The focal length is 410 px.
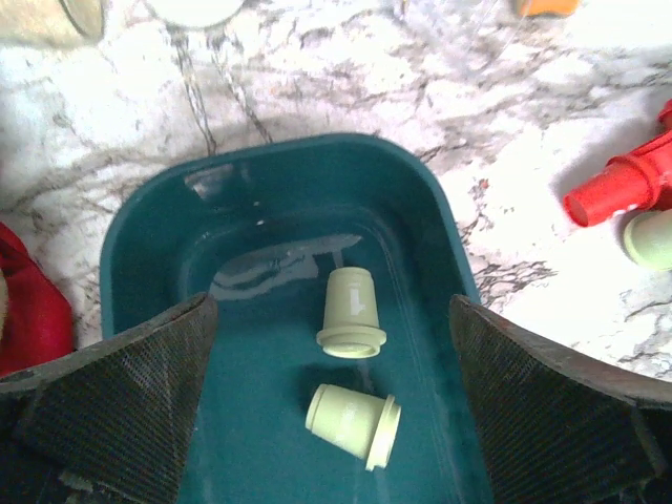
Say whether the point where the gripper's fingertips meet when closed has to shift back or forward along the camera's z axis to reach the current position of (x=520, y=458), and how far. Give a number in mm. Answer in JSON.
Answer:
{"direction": "back", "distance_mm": 58}

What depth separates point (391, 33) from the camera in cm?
29.9

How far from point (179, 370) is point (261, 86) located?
226mm

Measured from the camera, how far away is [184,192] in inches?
8.22

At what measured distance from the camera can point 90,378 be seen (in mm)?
79

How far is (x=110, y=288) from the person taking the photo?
181 millimetres

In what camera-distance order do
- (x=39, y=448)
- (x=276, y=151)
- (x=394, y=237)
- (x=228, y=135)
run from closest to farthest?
(x=39, y=448) < (x=276, y=151) < (x=394, y=237) < (x=228, y=135)

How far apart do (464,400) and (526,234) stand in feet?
0.376

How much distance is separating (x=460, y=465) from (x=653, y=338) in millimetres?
139

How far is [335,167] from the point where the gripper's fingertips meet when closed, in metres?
0.095

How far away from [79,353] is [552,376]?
10.1 cm

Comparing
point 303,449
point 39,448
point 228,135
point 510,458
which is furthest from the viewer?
point 228,135

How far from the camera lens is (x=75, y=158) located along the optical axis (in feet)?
0.895

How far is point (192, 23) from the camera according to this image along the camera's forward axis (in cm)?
29.4

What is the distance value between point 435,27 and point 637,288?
8.79 inches

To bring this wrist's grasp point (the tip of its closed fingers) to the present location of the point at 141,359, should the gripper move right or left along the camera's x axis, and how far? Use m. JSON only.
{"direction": "left", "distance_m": 0.040}

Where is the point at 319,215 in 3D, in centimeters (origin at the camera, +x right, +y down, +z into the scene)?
(-1.0, -2.3, 25.3)

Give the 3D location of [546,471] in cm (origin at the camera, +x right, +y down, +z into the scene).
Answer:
(4.1, 4.3, 8.0)

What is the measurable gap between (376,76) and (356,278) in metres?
0.157

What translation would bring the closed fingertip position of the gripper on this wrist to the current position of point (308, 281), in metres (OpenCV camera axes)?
(-0.010, -0.001, 0.096)

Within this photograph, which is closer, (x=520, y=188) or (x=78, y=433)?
(x=78, y=433)

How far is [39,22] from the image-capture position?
26.2 cm

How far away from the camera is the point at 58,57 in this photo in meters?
0.294

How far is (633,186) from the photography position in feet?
0.766

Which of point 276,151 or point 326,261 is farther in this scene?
point 326,261

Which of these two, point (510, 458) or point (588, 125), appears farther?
point (588, 125)

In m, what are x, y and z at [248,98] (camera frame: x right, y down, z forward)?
(-0.061, -0.108, 0.284)
